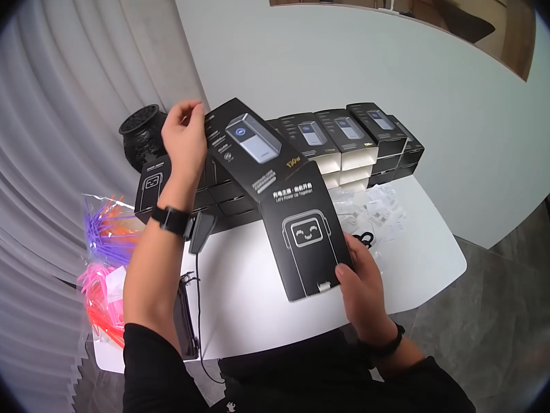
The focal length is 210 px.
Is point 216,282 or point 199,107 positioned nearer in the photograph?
point 199,107

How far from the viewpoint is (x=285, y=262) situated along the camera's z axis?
0.266 metres

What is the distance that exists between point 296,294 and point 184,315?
1.130 feet

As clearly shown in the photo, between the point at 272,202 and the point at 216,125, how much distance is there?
160mm

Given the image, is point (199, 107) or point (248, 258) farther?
point (248, 258)

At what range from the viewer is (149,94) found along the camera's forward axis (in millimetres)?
1062

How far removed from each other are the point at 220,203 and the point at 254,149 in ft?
0.711

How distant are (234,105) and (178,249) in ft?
0.842

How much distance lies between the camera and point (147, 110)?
992mm

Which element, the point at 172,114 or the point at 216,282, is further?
the point at 216,282

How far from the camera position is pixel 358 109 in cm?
52.2

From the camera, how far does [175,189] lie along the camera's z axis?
28.8cm

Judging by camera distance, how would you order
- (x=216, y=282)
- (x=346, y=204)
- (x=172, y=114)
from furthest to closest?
(x=346, y=204), (x=216, y=282), (x=172, y=114)

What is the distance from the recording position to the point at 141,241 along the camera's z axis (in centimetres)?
26.8

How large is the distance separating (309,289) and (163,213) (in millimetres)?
229

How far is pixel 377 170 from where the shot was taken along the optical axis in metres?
0.528

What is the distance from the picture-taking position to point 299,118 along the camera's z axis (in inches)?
20.74

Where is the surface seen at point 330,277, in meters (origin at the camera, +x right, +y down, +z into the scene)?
(0.073, 0.093, 0.260)

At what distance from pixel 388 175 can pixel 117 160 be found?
1.364m

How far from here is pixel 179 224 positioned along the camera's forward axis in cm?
29.5

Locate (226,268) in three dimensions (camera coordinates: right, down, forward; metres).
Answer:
(-0.124, 0.157, 0.513)

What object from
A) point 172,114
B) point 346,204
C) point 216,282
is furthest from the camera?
point 346,204

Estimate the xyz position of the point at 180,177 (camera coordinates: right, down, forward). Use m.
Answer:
(-0.141, -0.044, 0.291)
